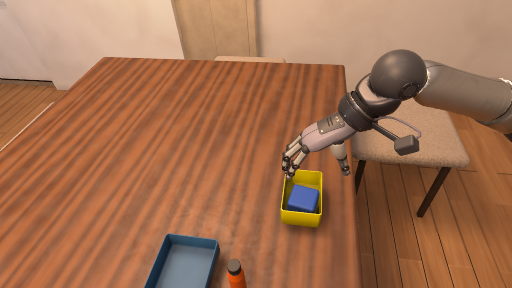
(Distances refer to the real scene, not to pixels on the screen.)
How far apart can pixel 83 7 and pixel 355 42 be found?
1947mm

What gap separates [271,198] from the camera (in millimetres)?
840

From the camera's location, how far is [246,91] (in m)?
1.232

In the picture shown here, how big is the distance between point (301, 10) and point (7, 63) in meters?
2.571

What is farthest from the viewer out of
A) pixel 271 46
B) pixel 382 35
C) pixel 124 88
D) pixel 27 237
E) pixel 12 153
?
pixel 271 46

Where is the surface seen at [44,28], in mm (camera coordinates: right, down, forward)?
(-1625, -887, 2314)

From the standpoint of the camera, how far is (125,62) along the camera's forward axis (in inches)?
57.94

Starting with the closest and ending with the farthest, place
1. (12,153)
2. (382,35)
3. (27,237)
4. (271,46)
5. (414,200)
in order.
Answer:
(27,237) → (12,153) → (414,200) → (382,35) → (271,46)

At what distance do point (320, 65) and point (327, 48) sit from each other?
0.942 meters

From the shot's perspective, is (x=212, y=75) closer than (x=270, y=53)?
Yes

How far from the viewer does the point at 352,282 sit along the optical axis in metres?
0.665

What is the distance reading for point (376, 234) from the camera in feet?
5.064

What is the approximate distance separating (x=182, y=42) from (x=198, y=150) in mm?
1508

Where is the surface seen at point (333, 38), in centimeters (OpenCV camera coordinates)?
(55.0, -74.9, 214.0)

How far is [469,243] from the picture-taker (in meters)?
1.483

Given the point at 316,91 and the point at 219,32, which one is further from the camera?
the point at 219,32

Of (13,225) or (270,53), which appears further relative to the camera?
(270,53)

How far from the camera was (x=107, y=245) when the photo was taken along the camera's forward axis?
76.2 cm

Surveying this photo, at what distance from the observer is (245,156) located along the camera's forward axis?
3.162ft

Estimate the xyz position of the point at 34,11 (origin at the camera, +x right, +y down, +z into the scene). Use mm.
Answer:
(-1638, -980, 2228)

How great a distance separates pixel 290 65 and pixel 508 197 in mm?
1428

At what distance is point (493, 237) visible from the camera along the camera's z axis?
1499 millimetres

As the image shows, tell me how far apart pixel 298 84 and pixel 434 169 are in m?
1.152
